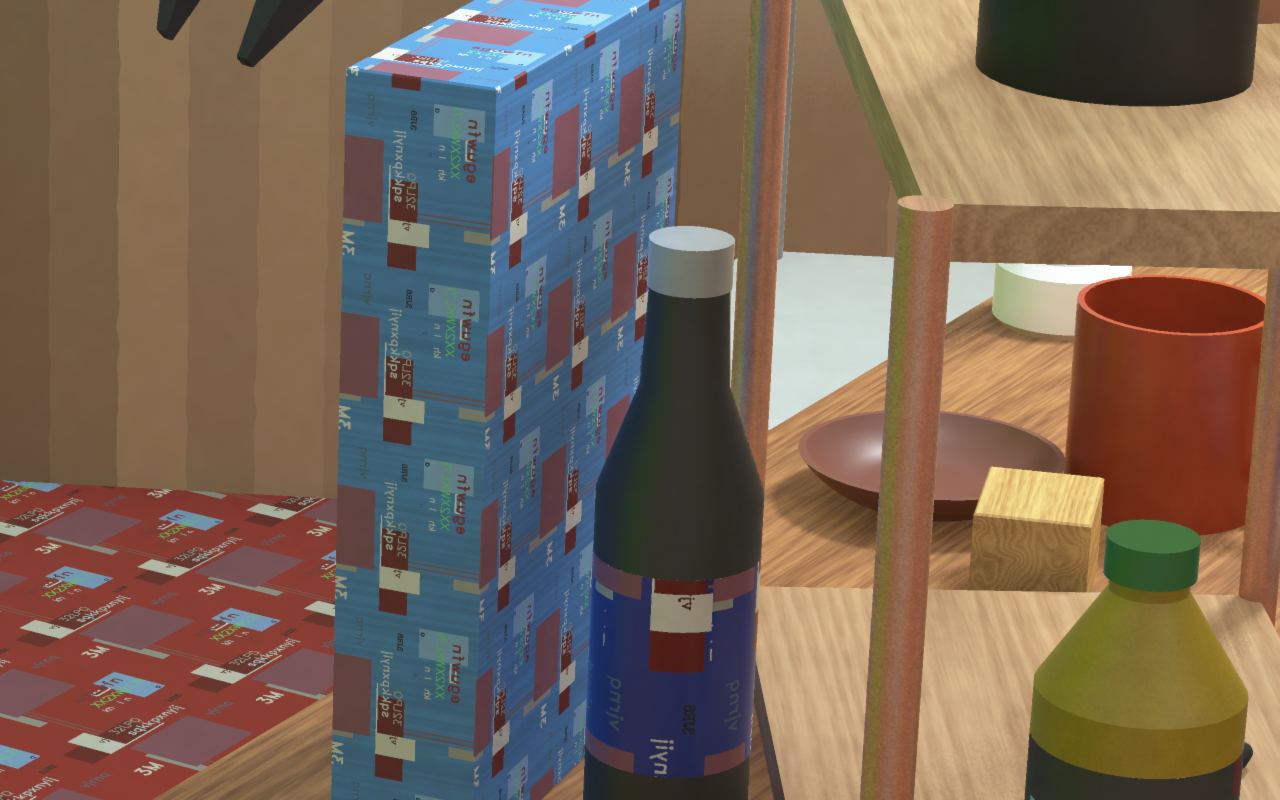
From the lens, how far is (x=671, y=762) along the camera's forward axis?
157.1 cm

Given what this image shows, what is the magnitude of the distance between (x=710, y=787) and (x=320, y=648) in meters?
2.350

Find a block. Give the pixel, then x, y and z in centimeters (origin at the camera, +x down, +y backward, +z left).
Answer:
[1036, 532], at (5.5, -183.2, -16.4)

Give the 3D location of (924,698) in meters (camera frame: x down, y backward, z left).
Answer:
(0.115, -1.711, -0.110)

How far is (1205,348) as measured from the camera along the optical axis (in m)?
1.915

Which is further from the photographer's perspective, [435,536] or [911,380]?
[435,536]

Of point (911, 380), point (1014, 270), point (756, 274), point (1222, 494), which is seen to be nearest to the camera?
point (911, 380)

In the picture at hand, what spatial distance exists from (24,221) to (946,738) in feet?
8.623

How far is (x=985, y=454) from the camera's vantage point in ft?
6.575

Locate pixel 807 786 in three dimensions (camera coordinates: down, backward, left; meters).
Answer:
(0.142, -1.627, -0.062)

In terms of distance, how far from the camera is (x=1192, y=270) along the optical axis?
2320 mm

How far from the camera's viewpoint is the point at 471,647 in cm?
156.1

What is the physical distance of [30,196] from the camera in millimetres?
4183

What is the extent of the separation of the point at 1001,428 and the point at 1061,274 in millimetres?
199

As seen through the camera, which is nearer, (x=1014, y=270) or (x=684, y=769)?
(x=684, y=769)

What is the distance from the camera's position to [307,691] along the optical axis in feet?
12.516

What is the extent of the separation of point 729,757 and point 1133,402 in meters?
0.412

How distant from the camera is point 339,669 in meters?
1.584
